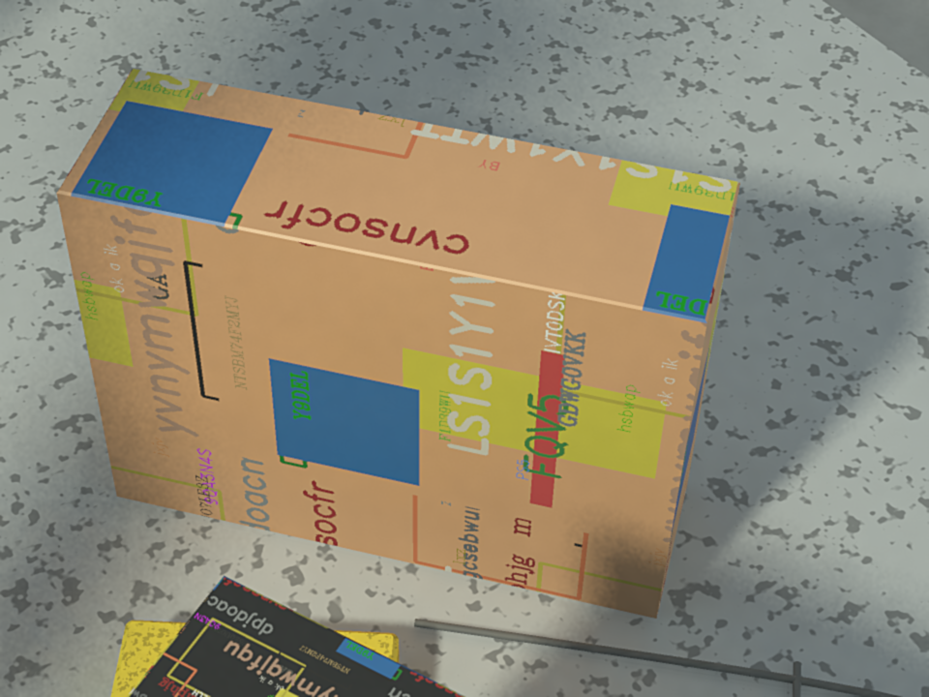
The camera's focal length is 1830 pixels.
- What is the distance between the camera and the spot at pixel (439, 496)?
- The depth at the spot at pixel (439, 496) is 674 millimeters.
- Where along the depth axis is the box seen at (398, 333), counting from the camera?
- The box seen at (398, 333) sits 615 millimeters from the camera.
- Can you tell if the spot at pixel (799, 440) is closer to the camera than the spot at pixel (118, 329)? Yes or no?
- no
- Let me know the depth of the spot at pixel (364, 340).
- From the viewpoint of this photo, the spot at pixel (364, 340) is 622 millimeters away.
